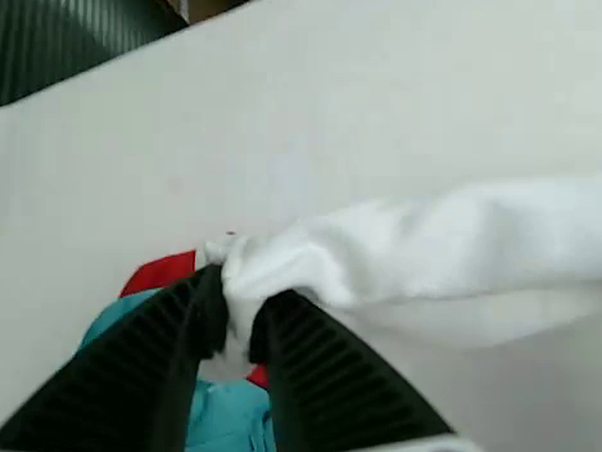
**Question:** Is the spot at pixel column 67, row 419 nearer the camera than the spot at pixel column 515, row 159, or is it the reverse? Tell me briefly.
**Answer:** Going with the spot at pixel column 67, row 419.

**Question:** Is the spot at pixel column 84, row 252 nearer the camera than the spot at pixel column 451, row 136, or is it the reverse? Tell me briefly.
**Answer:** Going with the spot at pixel column 451, row 136.

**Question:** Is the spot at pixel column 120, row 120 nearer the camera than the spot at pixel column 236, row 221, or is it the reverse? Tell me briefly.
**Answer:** Going with the spot at pixel column 236, row 221.

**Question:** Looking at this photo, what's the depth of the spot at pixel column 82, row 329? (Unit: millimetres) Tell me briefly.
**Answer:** Depth: 447 mm.

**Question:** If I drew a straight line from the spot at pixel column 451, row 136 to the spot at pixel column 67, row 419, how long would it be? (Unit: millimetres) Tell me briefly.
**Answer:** About 360 mm.

